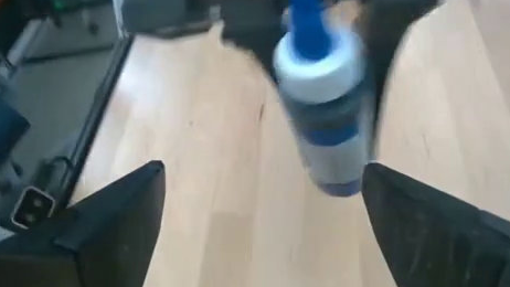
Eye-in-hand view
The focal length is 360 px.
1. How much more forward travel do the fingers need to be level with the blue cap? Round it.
approximately 2 cm
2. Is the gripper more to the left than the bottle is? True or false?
true
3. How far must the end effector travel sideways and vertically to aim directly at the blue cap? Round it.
right 1 cm, up 4 cm
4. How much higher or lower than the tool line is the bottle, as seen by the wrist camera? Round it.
up 3 cm
